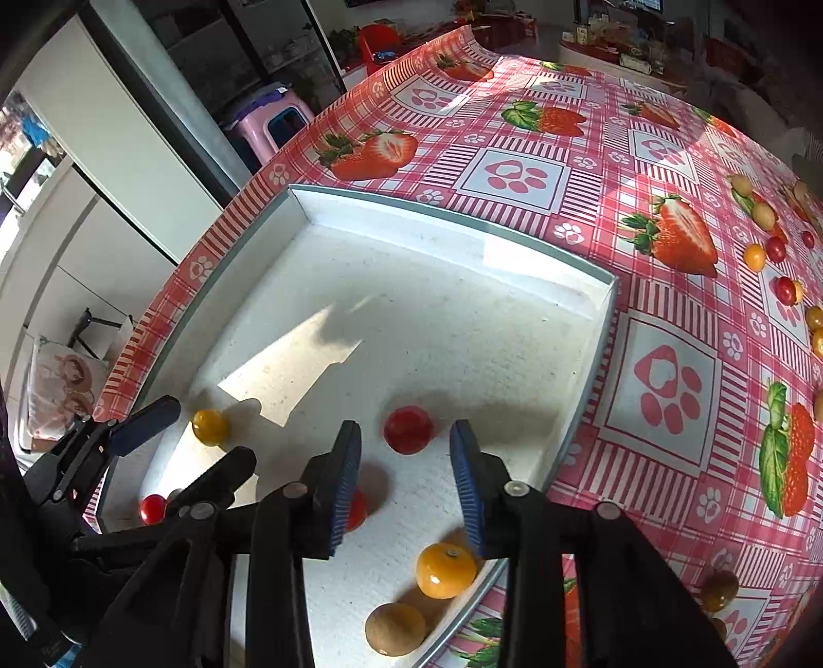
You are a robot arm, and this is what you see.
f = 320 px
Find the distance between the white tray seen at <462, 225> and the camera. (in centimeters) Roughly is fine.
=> Maybe 14 cm.
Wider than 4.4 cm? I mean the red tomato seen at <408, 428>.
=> Nope
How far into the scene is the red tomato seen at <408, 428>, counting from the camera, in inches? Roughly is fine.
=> Depth: 5 in.
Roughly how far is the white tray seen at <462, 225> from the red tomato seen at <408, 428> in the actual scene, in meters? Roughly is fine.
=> My estimate is 0.10 m.
